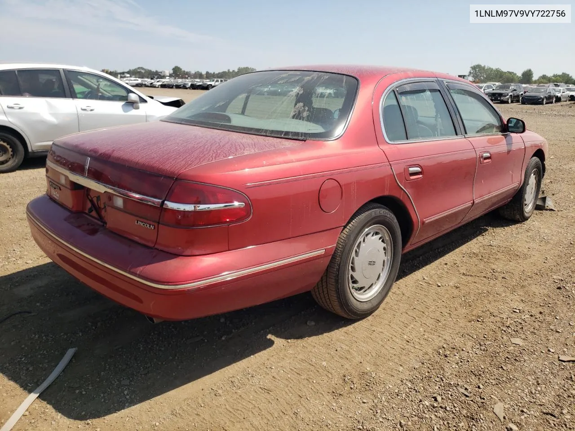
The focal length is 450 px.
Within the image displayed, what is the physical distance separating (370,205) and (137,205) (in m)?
1.42

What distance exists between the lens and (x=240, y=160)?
7.38 feet

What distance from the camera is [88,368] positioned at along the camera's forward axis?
2.50m

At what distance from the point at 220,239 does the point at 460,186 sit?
230 centimetres

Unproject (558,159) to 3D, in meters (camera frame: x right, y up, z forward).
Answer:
(5.44, 1.12, 9.12)

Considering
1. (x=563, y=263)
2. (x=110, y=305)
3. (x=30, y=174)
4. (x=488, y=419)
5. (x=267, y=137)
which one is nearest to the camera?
(x=488, y=419)

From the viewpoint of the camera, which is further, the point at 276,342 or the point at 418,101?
the point at 418,101

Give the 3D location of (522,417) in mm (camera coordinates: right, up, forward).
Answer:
(1154, -993, 2232)

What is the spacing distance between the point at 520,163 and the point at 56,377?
4.51 m

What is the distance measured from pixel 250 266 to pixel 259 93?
149 centimetres

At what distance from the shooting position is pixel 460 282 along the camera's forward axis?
12.1 ft

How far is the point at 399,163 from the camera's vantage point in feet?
9.82

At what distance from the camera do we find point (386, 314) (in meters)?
3.20

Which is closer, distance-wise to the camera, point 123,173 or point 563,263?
point 123,173

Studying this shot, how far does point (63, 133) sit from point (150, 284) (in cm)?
582

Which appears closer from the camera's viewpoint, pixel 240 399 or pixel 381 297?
pixel 240 399

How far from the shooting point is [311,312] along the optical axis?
3166mm

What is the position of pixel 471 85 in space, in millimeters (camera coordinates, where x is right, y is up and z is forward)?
(1714, 1216, 4230)

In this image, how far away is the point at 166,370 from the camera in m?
2.53

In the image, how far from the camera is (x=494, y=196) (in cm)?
427

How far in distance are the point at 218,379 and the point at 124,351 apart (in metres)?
0.62

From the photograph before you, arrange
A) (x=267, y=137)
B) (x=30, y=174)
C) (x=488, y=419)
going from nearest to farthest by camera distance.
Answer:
(x=488, y=419), (x=267, y=137), (x=30, y=174)

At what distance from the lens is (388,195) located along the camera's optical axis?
9.66 feet
